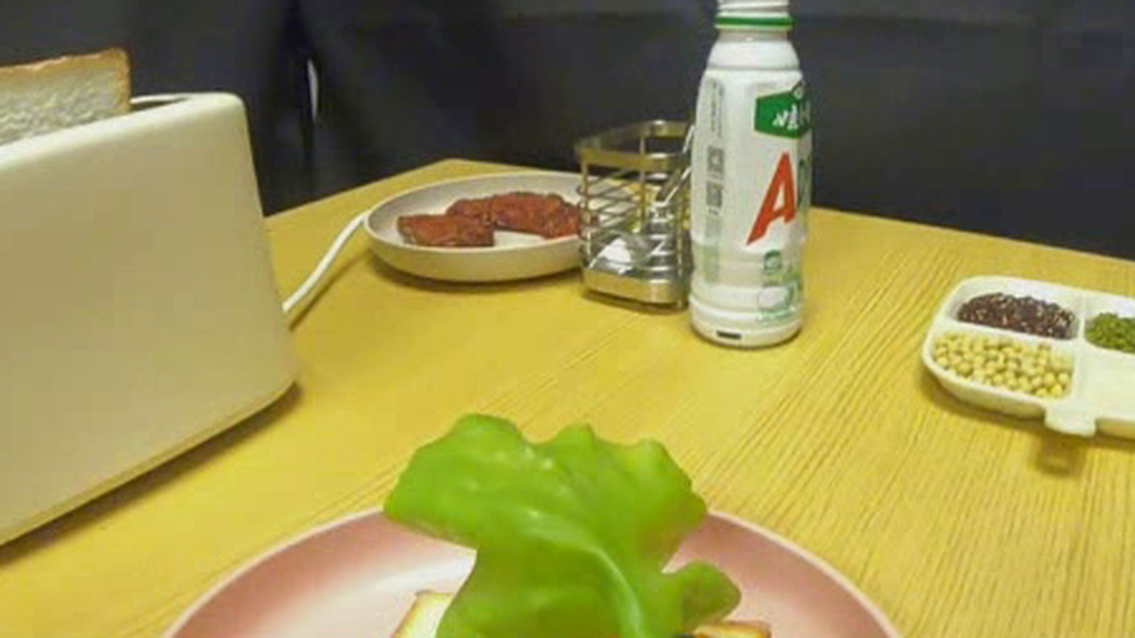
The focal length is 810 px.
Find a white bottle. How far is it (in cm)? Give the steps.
Position in the image: (752, 177)
Edge pixels: (687, 168), (813, 173)
Size in the image = √((813 − 687)² + (173 − 168)²) = 126 px
True size ≈ 5.8 cm
Distance from the camera = focal length × true size ÷ size in the image = 810 × 5.8 ÷ 126 = 37.3 cm
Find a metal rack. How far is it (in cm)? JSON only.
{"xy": [636, 208], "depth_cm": 43.4}
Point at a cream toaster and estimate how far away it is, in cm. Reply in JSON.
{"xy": [31, 316], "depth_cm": 21.9}
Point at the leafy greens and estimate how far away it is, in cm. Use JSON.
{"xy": [551, 543], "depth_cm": 14.7}
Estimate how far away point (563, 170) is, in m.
0.758
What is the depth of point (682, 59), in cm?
66.5
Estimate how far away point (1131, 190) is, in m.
0.549
